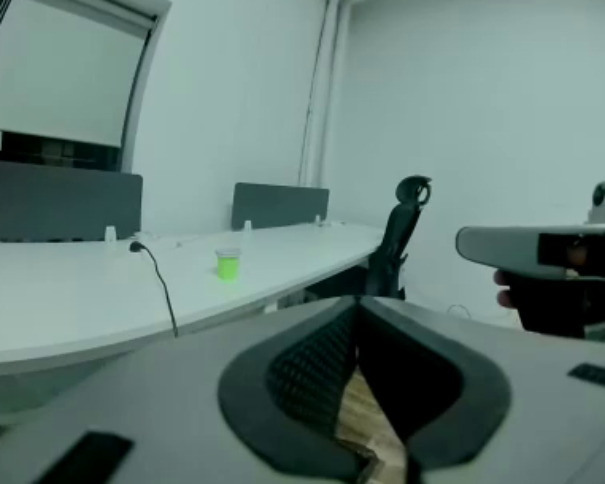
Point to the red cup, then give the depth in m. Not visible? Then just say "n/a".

n/a

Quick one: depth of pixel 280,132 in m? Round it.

1.4

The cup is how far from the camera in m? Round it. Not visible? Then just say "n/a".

0.7

